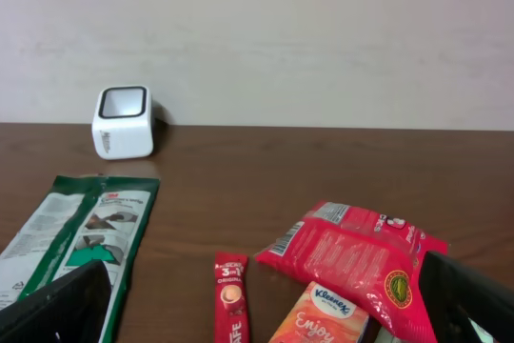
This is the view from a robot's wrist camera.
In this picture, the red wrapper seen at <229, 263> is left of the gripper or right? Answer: left
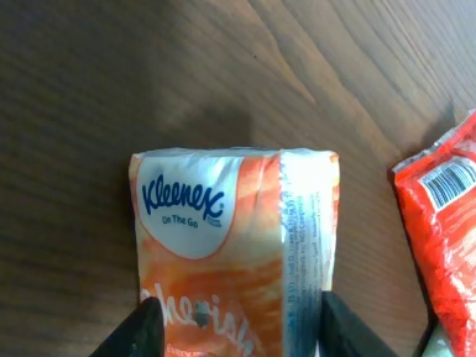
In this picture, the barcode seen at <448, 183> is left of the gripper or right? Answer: right
